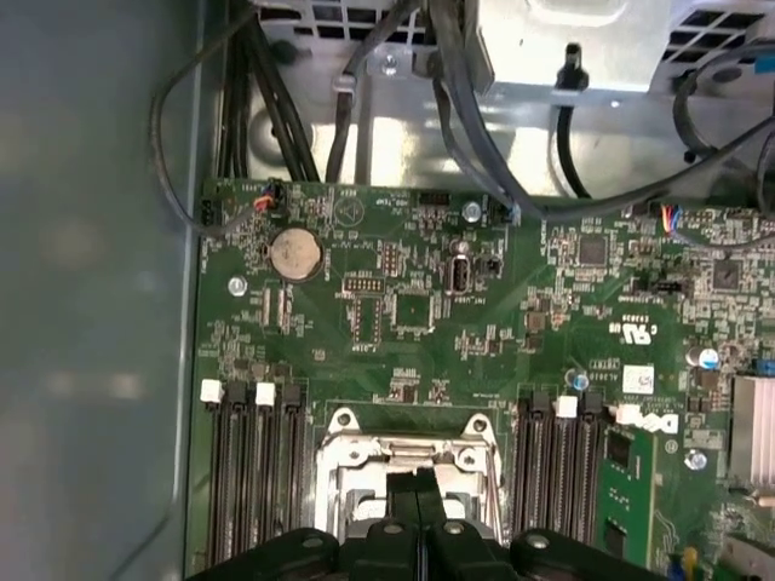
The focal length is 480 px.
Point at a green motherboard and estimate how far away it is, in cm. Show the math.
Location: (593, 339)
Opposite edges: (194, 377), (764, 377)
Apparent size = 764 − 194 = 570 px
True size ≈ 23.7 cm
Depth = focal length × true size ÷ apparent size = 480 × 23.7 ÷ 570 = 20.0 cm
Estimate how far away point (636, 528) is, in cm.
17.3
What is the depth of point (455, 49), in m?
0.128
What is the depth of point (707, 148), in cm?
18.8
